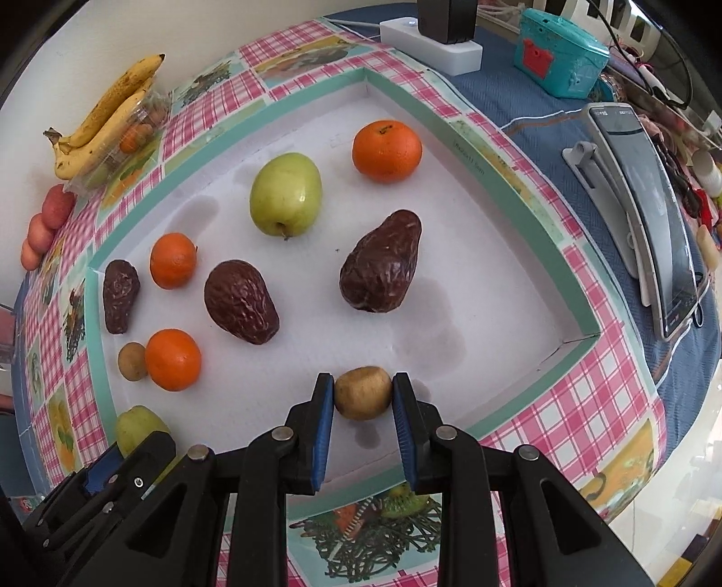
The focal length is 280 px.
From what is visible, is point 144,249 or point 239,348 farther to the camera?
point 144,249

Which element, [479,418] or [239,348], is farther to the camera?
[239,348]

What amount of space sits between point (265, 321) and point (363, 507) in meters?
0.109

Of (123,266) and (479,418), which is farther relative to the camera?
(123,266)

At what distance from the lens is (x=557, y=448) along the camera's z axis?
108mm

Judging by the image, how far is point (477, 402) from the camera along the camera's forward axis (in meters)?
0.122

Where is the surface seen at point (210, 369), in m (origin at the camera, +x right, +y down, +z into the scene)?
(-0.089, 0.035, 0.145)

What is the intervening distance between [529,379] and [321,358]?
0.106 meters

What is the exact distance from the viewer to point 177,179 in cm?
16.0

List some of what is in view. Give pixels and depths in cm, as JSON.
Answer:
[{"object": "brown kiwi", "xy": [363, 393], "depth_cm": 11.1}]

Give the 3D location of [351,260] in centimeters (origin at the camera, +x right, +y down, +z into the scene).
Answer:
(-0.4, -2.1, 11.7)

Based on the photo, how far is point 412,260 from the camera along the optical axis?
11.8cm

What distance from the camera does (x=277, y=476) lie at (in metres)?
0.058

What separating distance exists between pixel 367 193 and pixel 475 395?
12.6 centimetres

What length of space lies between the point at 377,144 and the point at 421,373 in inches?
4.65

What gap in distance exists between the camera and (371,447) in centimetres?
12.5

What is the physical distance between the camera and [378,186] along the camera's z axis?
0.503 ft

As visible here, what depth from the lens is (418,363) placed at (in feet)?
0.427
